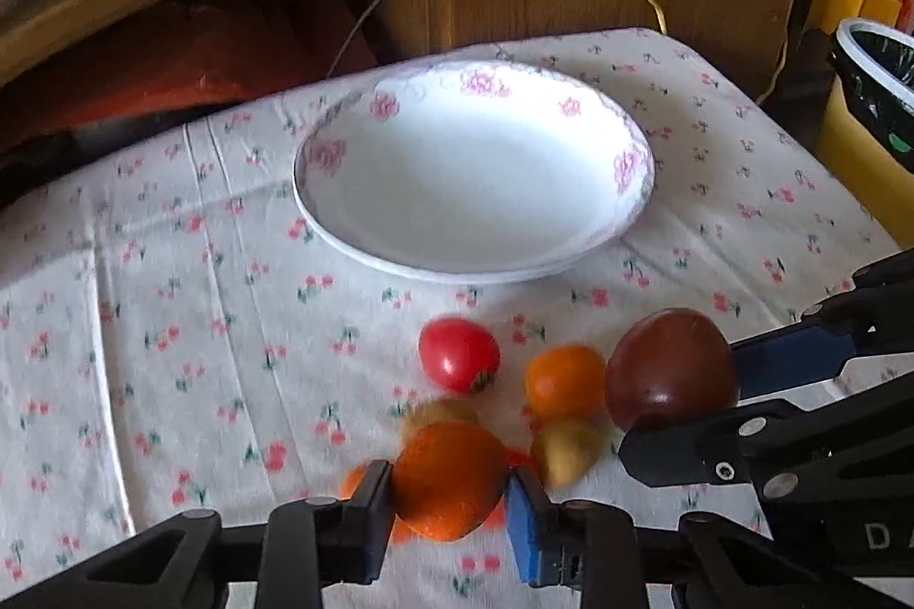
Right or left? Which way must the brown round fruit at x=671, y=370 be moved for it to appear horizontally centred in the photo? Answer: Left
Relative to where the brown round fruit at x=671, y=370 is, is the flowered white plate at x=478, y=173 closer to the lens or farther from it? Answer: Farther
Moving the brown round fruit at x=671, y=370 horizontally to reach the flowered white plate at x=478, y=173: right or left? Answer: Left
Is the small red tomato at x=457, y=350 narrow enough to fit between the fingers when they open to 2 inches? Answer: Yes
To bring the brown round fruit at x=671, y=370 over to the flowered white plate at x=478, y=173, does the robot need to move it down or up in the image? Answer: Up
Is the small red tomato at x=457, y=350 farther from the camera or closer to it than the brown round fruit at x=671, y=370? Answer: Farther
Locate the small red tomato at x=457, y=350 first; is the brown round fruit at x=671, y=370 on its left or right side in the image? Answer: Right
